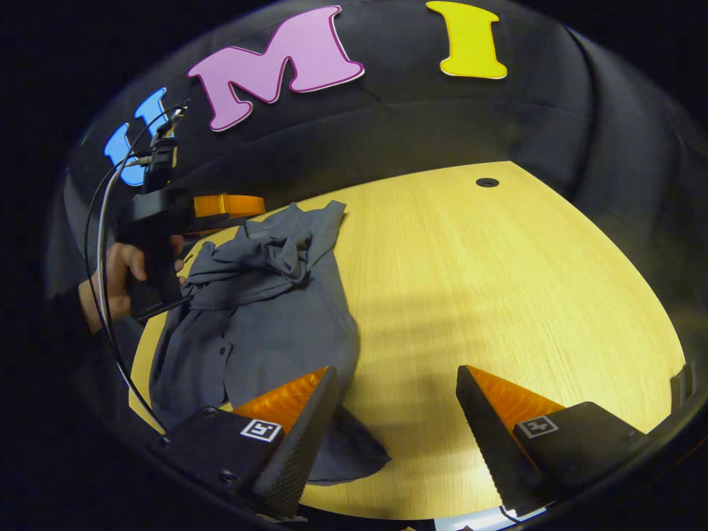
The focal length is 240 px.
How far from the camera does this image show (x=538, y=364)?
0.16m

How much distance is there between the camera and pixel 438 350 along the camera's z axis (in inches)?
8.79

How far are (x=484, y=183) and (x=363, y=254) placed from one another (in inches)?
13.87

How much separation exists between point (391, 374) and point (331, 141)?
0.55m

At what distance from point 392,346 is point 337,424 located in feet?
0.39

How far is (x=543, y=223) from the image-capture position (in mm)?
307

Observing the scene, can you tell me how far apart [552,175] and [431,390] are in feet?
2.47

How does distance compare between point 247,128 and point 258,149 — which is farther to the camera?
point 258,149

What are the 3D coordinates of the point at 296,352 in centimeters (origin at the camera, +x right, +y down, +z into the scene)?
(-7.6, 12.3, 27.4)

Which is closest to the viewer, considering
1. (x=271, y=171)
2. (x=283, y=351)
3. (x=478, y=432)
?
(x=478, y=432)

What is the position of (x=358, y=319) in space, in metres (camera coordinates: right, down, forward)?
(0.004, 0.079, 0.297)

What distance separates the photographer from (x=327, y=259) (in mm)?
396

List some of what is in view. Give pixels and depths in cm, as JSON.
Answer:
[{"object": "wooden table", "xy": [496, 294], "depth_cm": 24.7}]

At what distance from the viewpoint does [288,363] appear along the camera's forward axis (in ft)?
0.86

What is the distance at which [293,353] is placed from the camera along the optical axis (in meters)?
0.28

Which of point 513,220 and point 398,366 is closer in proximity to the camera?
point 398,366

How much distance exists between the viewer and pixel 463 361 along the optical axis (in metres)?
0.20

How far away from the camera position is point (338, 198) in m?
0.62
